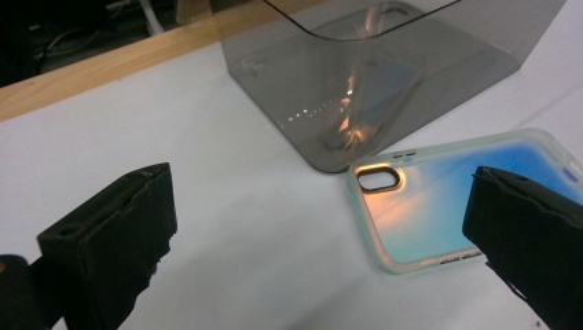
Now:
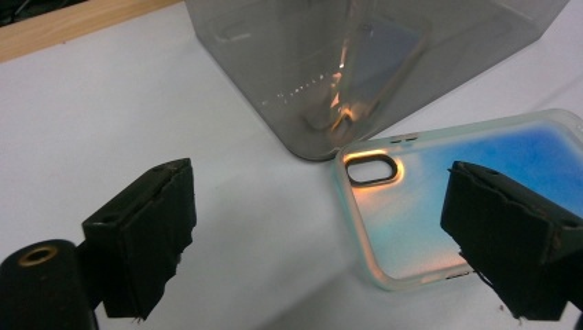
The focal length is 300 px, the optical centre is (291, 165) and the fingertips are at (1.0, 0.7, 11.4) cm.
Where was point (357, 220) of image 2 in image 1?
[368, 219]
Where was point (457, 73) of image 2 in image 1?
[447, 100]
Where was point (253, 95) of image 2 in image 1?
[278, 120]
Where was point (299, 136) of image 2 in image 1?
[317, 153]
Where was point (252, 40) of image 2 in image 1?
[275, 74]
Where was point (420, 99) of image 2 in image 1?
[417, 122]
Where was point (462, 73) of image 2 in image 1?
[452, 99]
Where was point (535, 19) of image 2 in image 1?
[514, 53]
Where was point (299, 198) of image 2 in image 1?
[319, 203]
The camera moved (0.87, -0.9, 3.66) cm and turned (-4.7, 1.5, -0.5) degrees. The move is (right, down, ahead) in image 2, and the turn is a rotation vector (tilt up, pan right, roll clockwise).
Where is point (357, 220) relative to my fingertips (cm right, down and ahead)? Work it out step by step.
Same point in image 1: (368, 219)
Lens distortion: small
With the camera's turn undone = (368, 219) rotated by (4.7, -1.5, 0.5) degrees = (359, 194)
Disparity in y = 194 - 220 = -26 px
Pixels from centre = 194 - 165 = 29 px
Depth = (focal length * move down - pixels from centre * move ahead) / disparity = (300 * (-0.9) - 29 * 3.66) / (-26) = (-270 - 106.14) / (-26) = -376.14 / (-26) = 14.5 cm
Right of the camera = (x - centre x) * depth / focal length = (357 - 291) * 14.5 / 300 = 3.2 cm
Down from the camera = (y - centre y) * depth / focal length = (220 - 165) * 14.5 / 300 = 2.7 cm
Offset = (right, down, depth) - fingertips = (3.2, 2.7, 14.5) - (1.0, 0.7, 11.4) = (2.2, 2.0, 3.1) cm
If I closed now, would that point be between the fingertips? no
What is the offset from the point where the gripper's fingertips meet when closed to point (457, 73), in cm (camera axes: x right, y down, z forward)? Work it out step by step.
Same point in image 1: (447, 100)
Lens distortion: small
With the camera's turn undone = (447, 100) rotated by (4.7, -1.5, 0.5) degrees = (441, 76)
Disparity in x = 441 - 457 = -16 px
Pixels from centre = 441 - 291 = 150 px
Depth = (focal length * move right - pixels from centre * move ahead) / disparity = (300 * 0.87 - 150 * 3.66) / (-16) = (261 - 549) / (-16) = -288 / (-16) = 18.0 cm
Right of the camera = (x - centre x) * depth / focal length = (457 - 291) * 18.0 / 300 = 10.0 cm
Down from the camera = (y - centre y) * depth / focal length = (73 - 165) * 18.0 / 300 = -5.5 cm
Offset = (right, down, depth) - fingertips = (10.0, -5.5, 18.0) - (1.0, 0.7, 11.4) = (9.0, -6.2, 6.6) cm
If I closed now, would that point be between the fingertips? no
